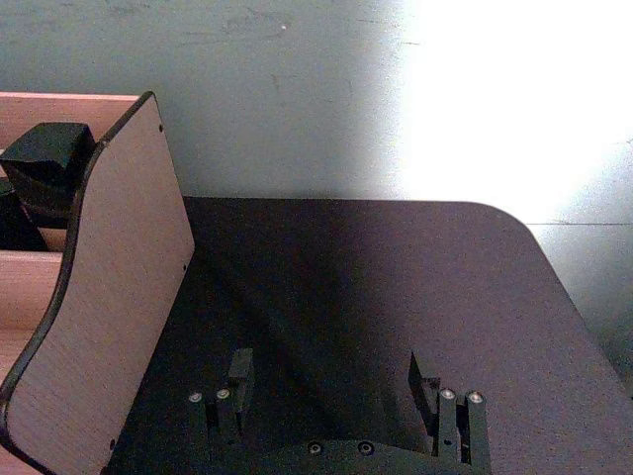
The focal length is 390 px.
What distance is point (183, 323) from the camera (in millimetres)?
277

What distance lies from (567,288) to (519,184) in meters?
0.21

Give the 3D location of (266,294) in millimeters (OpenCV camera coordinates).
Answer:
(-36, 43, 295)

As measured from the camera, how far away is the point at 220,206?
37.6 centimetres

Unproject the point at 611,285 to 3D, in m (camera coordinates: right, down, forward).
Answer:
(0.395, 0.063, 0.511)

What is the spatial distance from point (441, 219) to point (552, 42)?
0.17m

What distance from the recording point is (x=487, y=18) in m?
0.29

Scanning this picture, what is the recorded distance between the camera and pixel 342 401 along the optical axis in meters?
0.24

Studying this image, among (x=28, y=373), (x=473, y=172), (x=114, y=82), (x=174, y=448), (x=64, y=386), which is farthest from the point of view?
(x=473, y=172)

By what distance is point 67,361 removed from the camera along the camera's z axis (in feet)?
0.57

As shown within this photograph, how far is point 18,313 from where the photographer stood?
21.2 centimetres

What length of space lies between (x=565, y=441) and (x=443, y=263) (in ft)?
0.48

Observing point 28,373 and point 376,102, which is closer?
point 28,373

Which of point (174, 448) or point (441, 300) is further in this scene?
point (441, 300)

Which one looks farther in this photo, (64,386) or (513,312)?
(513,312)

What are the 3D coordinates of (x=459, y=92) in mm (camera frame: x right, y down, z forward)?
(126, -126, 335)

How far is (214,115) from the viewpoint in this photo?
35.1 centimetres

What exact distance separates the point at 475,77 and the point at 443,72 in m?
0.03

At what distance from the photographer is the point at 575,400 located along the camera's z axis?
0.24 metres

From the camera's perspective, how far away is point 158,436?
0.22 m

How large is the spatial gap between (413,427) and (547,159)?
11.69 inches

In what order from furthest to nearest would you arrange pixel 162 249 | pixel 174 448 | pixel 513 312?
pixel 513 312
pixel 162 249
pixel 174 448

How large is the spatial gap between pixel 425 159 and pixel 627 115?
180 millimetres
